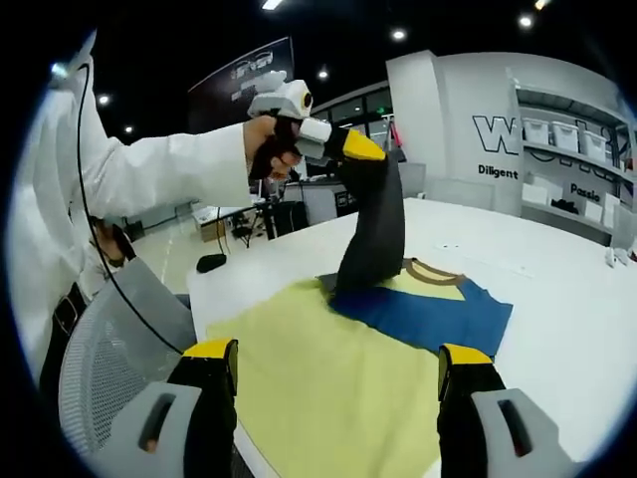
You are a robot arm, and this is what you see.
### Is the garment at (438, 314) or the yellow template at (328, 388) the nearer one?
The yellow template

### depth check: point (473, 186) vs point (262, 93), which is farther
Point (473, 186)

### Seen from the camera, which is farther off, point (396, 188) or point (421, 114)?
Point (421, 114)

### What is the distance between the camera and point (372, 98)? Measure in centimeters.
304.8 centimetres

### Give the depth of point (373, 162) relative to the camera. Measure in centimeters.
21.5 centimetres

